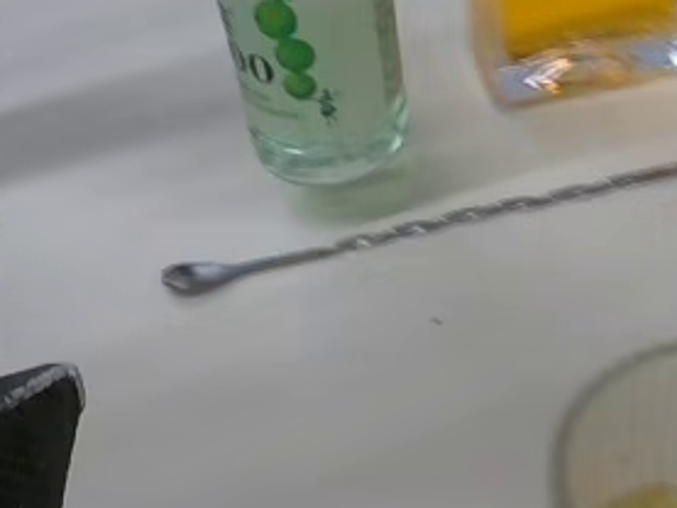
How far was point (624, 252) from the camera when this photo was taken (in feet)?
1.155

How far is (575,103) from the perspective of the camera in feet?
1.393

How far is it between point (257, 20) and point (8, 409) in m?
0.265

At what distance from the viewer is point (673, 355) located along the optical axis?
0.199 m

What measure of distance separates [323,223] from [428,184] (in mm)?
47

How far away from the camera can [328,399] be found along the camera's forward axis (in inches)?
12.49

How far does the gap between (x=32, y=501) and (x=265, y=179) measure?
329 mm

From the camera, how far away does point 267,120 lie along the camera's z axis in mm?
359

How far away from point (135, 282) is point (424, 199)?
119mm

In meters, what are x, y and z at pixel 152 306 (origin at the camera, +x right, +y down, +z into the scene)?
(-0.071, 0.020, 0.360)

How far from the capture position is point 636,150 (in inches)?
15.55

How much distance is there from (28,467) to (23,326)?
0.291 metres

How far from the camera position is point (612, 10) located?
406mm

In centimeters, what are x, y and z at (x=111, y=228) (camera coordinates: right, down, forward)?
(-9.6, -1.1, 39.8)

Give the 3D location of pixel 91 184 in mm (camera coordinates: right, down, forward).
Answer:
(-110, -31, 422)

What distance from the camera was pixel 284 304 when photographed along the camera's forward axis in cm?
35.4

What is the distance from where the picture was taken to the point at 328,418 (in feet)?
1.023
